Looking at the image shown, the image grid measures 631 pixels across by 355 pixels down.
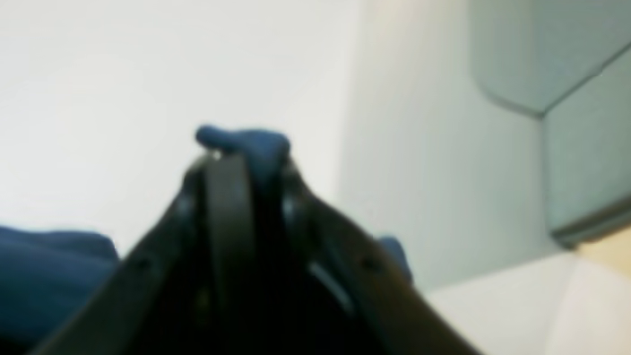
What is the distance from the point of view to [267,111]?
0.922 ft

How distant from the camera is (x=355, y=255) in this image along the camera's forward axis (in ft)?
0.281

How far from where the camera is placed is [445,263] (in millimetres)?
288

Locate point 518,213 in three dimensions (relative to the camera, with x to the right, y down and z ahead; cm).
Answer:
(12.5, 2.4, 32.3)

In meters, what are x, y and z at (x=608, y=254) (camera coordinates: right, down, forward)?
(0.189, 0.051, 0.340)

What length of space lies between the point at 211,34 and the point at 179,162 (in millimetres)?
85

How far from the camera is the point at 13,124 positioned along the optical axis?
0.223 m

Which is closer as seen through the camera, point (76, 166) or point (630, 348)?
point (76, 166)

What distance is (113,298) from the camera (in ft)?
0.238

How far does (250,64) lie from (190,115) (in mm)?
51

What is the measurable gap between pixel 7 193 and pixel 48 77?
0.065 metres

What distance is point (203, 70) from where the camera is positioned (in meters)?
0.276

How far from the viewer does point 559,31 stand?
0.363 m

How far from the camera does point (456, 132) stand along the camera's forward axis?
13.01 inches

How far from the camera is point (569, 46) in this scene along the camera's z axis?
0.351 meters

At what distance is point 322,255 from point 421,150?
9.23 inches

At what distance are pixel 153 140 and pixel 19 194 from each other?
0.069 metres

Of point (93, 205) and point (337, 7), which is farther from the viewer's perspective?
point (337, 7)

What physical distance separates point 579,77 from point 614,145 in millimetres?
60

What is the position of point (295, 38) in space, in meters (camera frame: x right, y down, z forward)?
(-0.014, -0.084, 0.310)
